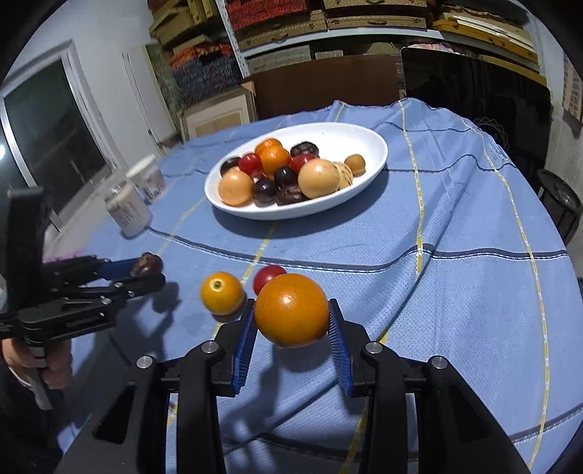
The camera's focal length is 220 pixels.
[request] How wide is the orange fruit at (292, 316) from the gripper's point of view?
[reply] Best guess: 1.4 in.
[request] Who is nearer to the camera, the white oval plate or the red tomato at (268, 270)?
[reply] That would be the red tomato.
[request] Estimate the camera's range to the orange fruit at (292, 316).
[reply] About 3.8 in from the camera.
